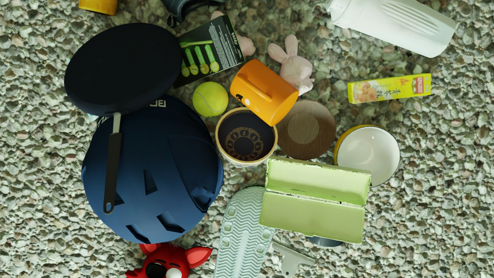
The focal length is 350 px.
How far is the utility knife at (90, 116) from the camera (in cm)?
66.6
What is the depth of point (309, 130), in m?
0.662
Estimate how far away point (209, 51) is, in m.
0.604
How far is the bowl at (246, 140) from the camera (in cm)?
65.8
